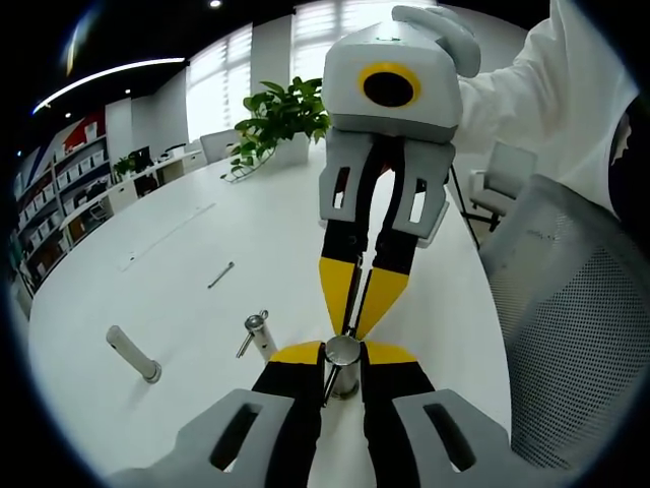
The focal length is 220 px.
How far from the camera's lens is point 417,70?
2.40 inches

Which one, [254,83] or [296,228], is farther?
[254,83]

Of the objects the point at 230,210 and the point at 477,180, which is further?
the point at 477,180

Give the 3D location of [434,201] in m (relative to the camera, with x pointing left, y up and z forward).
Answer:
(-0.054, 0.026, 0.111)

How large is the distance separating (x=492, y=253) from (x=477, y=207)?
230.5 cm

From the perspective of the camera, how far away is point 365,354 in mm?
99

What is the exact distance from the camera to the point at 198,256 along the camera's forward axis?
0.28m

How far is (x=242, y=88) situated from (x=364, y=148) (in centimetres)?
334.8

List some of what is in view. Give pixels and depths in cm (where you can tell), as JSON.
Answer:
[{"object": "grey mesh chair", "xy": [569, 305]}, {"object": "upright metal pin", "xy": [342, 358], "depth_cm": 10.7}, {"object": "potted plant", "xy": [279, 114], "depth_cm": 63.0}]

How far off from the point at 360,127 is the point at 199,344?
0.23 metres

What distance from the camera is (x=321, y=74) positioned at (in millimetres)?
1871

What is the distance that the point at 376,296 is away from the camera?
0.11 m

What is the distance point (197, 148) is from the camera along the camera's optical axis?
288.7 cm

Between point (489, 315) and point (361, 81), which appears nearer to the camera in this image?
point (361, 81)

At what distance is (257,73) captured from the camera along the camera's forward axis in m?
1.98

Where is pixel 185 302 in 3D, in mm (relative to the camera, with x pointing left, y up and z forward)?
(186, -66, 206)

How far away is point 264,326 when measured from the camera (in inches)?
4.83

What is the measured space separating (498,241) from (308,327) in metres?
0.29
